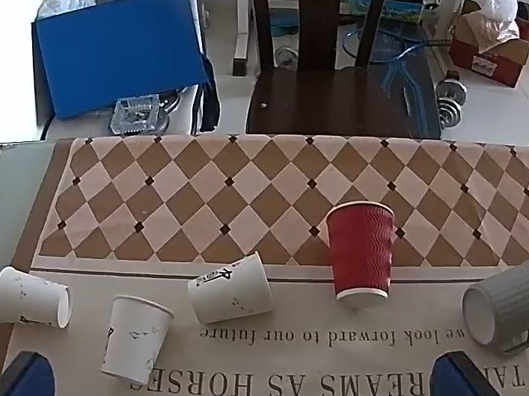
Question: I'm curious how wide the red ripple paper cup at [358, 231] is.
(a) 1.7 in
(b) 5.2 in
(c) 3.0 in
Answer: c

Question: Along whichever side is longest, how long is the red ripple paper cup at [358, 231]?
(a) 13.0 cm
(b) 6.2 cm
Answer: a

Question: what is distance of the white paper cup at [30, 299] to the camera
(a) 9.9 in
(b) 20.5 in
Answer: b

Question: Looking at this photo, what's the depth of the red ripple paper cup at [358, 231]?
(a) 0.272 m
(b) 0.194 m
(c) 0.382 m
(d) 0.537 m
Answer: d

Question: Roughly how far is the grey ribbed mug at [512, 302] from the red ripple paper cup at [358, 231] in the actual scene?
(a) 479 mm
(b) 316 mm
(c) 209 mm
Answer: c

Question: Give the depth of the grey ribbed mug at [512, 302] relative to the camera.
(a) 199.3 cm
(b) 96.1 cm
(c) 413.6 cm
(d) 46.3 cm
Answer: d

